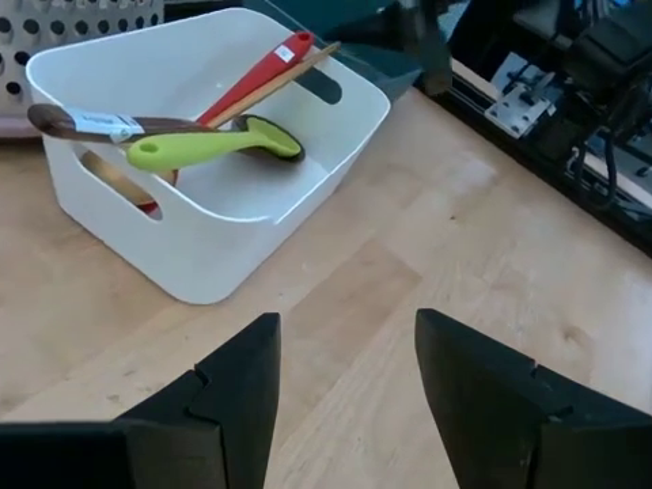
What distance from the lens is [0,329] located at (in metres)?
0.193

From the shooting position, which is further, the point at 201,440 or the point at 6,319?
the point at 6,319

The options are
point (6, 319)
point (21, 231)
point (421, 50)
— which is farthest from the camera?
point (421, 50)

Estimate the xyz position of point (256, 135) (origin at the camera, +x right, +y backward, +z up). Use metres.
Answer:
(-0.046, -0.289, 0.072)

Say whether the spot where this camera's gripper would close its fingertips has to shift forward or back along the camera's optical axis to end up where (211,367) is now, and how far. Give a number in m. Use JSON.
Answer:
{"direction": "back", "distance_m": 0.036}

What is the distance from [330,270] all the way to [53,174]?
0.174 m

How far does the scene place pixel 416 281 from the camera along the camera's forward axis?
0.325m

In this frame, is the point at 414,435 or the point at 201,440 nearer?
the point at 201,440

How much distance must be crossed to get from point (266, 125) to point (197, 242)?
161mm

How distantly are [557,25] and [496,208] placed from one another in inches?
22.47

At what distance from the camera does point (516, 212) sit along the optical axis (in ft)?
1.478

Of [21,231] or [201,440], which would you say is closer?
[201,440]

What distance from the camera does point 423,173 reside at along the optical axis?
0.431 meters

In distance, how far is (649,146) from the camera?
3.487 meters

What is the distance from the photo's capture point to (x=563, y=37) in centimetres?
78.7

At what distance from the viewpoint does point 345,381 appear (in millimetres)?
248

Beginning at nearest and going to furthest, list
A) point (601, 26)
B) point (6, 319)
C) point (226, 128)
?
1. point (6, 319)
2. point (226, 128)
3. point (601, 26)

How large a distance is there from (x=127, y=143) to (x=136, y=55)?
10.2 centimetres

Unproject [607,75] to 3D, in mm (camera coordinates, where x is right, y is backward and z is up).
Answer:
(282, -455, 170)

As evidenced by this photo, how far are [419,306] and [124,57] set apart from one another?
24.3 cm

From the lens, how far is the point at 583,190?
508 mm

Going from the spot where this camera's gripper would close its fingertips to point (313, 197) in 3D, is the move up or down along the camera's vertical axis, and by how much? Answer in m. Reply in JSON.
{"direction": "up", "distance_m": 0.049}

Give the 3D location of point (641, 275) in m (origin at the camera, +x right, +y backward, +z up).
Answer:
(0.325, -0.467, -0.032)

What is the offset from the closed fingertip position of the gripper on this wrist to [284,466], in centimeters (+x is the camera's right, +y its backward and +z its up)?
(-2.4, -9.5, -8.4)

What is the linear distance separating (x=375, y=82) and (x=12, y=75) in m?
0.245

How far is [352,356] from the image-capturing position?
260mm

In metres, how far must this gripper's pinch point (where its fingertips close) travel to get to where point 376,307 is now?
0.188
